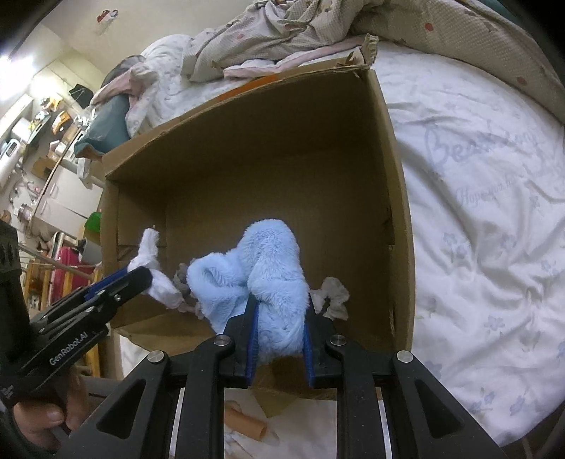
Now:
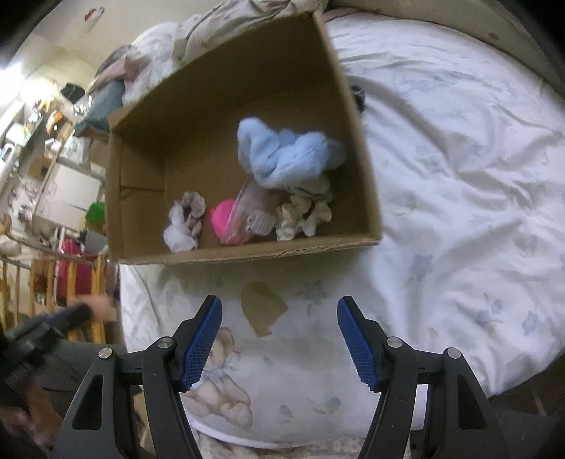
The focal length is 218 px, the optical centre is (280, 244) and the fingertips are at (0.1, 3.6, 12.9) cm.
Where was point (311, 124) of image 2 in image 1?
[338, 204]
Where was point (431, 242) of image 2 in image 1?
[443, 351]
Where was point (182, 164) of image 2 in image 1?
[186, 221]
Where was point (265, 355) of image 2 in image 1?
[273, 431]
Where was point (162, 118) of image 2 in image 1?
[163, 170]
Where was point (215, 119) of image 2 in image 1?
[224, 174]
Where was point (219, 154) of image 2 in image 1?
[226, 221]
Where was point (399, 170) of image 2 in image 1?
[424, 265]
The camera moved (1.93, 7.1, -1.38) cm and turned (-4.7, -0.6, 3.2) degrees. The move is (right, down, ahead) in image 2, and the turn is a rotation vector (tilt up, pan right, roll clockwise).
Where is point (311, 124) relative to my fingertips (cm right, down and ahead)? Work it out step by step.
Same point in image 1: (338, 204)
Lens distortion: too large to triangulate
Estimated depth ≈ 20.1 cm
Right of the camera ≈ 3.2 cm
Down from the camera ≈ -12.5 cm
From the fingertips = (right, down, depth) - fingertips = (3.2, -12.5, 20.1) - (0.1, 3.6, 12.9) = (3.1, -16.1, 7.2) cm
Between the fingers? no
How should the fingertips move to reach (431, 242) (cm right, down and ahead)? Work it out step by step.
Same point in image 1: (443, 351)
Lens distortion: too large to triangulate
Estimated depth ≈ 14.7 cm
Right of the camera ≈ 12.3 cm
Down from the camera ≈ -0.2 cm
From the fingertips = (right, down, depth) - fingertips = (12.3, -0.2, 14.7) - (0.1, 3.6, 12.9) = (12.2, -3.8, 1.8) cm
Between the fingers? no
